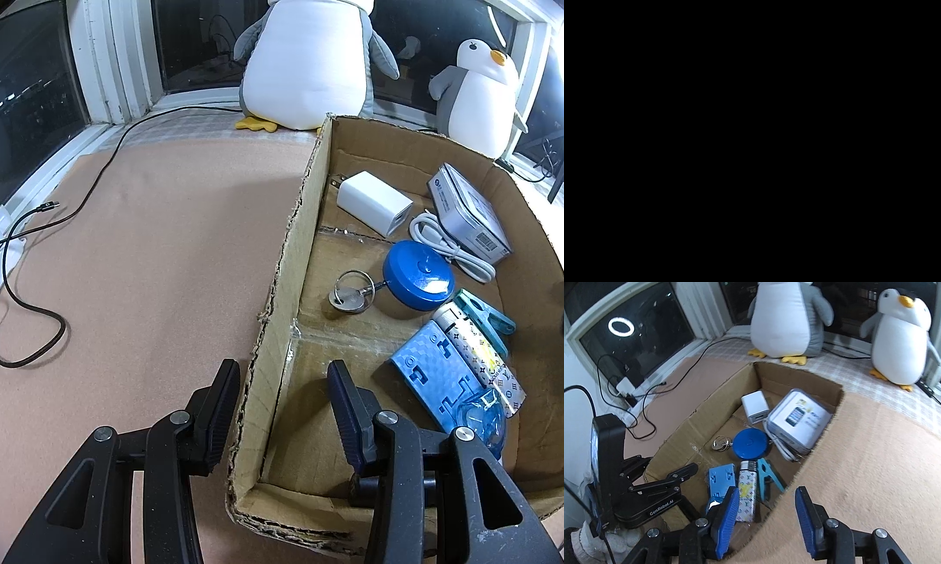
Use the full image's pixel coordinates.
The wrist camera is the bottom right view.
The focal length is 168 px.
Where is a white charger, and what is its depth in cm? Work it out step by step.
Pixel: (755, 407)
Endpoints: (744, 411), (767, 403)
Apparent size = sqrt((767 - 744)**2 + (411 - 403)**2) = 24 px
Physical size ~ 3.6 cm
Distance from the camera = focal length * physical size / apparent size = 168 * 3.6 / 24 = 25.2 cm
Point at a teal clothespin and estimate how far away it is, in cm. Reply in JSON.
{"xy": [761, 480], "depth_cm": 20.4}
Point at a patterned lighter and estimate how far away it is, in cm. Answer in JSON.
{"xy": [747, 493], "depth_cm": 19.6}
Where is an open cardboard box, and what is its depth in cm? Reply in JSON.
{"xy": [701, 420], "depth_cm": 24.0}
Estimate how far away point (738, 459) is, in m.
0.240
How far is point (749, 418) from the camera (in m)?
0.247
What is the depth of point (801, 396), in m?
0.216
